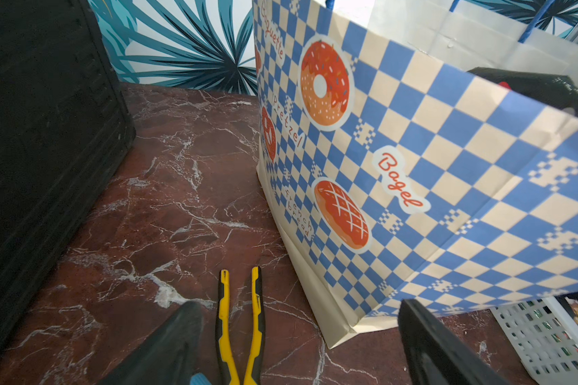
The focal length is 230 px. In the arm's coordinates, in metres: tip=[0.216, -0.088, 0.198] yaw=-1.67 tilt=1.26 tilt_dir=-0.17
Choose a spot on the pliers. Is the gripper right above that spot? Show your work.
Pliers: pixel (223, 347)
Where the gripper would land: (260, 373)
Offset right in the image ≈ -0.039 m
Offset up in the image ≈ 0.020 m
Image right, in the arm's axes = (cos(yaw), sin(yaw)) = (cos(-1.67), sin(-1.67)) = (-0.099, -0.995)
Image up, in the arm's axes = (-sin(yaw), cos(yaw)) = (0.995, -0.099)
Move = offset right * image right + offset up * image up = -0.039 * (-0.099, -0.995) + 0.020 * (0.995, -0.099) = (0.024, 0.037) m
Target = tip + move = (0.216, -0.088) + (0.024, 0.037) = (0.240, -0.051) m
Length of the move = sqrt(0.024^2 + 0.037^2) = 0.044 m
Lined up (within 0.02 m)? 0.044 >= 0.02, so no
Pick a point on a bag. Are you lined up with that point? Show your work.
Bag: pixel (447, 194)
Where the gripper would land: (260, 373)
Offset right in the image ≈ 0.062 m
Offset up in the image ≈ 0.039 m
Image right, in the arm's axes = (cos(yaw), sin(yaw)) = (cos(-1.67), sin(-1.67)) = (-0.099, -0.995)
Image up, in the arm's axes = (-sin(yaw), cos(yaw)) = (0.995, -0.099)
Move = offset right * image right + offset up * image up = 0.062 * (-0.099, -0.995) + 0.039 * (0.995, -0.099) = (0.033, -0.066) m
Target = tip + move = (0.216, -0.088) + (0.033, -0.066) = (0.249, -0.154) m
Length of the move = sqrt(0.033^2 + (-0.066)^2) = 0.074 m
Lined up (within 0.02 m)? 0.074 >= 0.02, so no
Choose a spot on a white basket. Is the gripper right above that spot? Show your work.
White basket: pixel (561, 357)
Where the gripper would land: (260, 373)
Offset right in the image ≈ 0.303 m
Offset up in the image ≈ 0.012 m
Image right, in the arm's axes = (cos(yaw), sin(yaw)) = (cos(-1.67), sin(-1.67)) = (-0.099, -0.995)
Image up, in the arm's axes = (-sin(yaw), cos(yaw)) = (0.995, -0.099)
Move = offset right * image right + offset up * image up = 0.303 * (-0.099, -0.995) + 0.012 * (0.995, -0.099) = (-0.018, -0.303) m
Target = tip + move = (0.216, -0.088) + (-0.018, -0.303) = (0.198, -0.391) m
Length of the move = sqrt((-0.018)^2 + (-0.303)^2) = 0.304 m
Lined up (within 0.02 m)? 0.304 >= 0.02, so no
